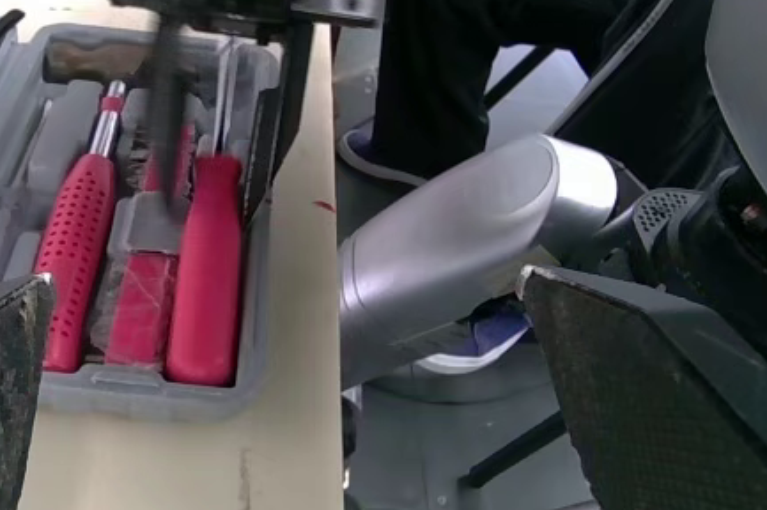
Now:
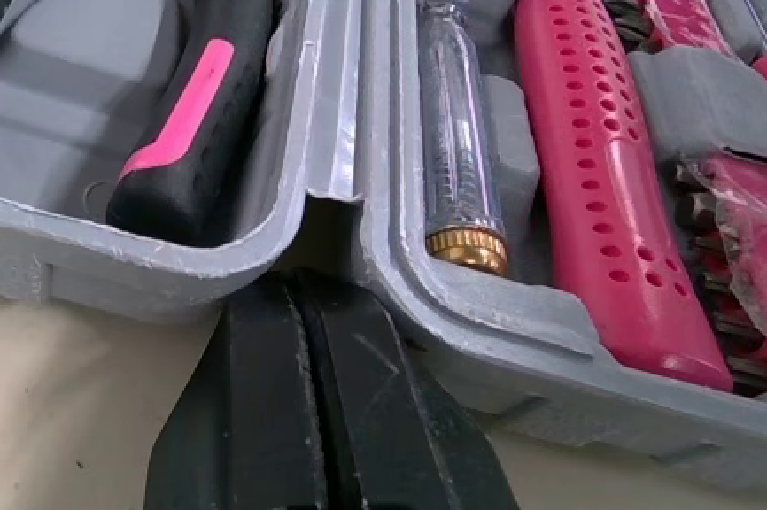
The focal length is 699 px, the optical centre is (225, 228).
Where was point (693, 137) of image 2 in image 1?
[117, 247]
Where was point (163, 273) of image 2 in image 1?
out of view
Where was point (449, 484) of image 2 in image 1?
on the gripper
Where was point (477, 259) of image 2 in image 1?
out of view
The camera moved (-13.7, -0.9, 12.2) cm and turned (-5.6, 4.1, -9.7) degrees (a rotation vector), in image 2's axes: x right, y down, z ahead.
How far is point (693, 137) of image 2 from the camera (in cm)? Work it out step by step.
In image 1: (117, 247)
Lens distortion: small
Without the rotation = (117, 247) rotated by (5.6, -4.1, 9.7) degrees = (69, 156)
Disparity in x = 69 − 693 = -624 px
Pixels from centre = 69 − 225 = -156 px
Depth = (focal length × move right − pixels from centre × move ahead) / disparity = (699 × (-13.7) − (-156) × 12.2) / (-624) = (-9576.3 − (-1903.2)) / (-624) = -7673.1 / (-624) = 12.3 cm
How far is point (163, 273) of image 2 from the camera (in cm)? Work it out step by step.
In image 1: out of view, so can't triangulate
Depth by eye ≈ 7.5 cm
